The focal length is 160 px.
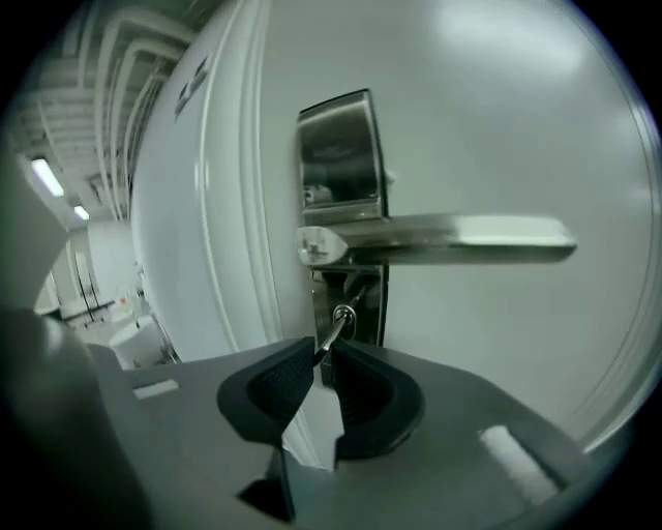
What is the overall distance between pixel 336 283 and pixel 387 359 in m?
0.073

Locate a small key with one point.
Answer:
(331, 337)

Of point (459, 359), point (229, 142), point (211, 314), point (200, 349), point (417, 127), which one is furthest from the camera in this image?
point (200, 349)

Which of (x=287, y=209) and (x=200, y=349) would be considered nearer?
(x=287, y=209)

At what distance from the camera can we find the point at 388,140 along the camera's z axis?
0.324 feet

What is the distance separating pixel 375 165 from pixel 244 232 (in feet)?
0.518

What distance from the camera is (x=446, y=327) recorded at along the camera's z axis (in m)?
0.113

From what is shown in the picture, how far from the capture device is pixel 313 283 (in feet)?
0.465

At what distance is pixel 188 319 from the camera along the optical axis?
330 millimetres

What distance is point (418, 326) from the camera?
0.404 feet

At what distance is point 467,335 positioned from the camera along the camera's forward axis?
0.346 ft

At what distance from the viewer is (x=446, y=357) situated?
11.7 cm

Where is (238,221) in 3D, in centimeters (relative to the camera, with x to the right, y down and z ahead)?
(-11.0, -5.0, 16.9)

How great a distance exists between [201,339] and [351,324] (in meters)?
0.462

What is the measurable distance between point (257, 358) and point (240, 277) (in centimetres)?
14.2

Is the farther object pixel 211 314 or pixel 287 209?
pixel 211 314

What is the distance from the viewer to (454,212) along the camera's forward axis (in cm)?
9.3

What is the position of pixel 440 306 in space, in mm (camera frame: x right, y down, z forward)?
(92, 37, 112)
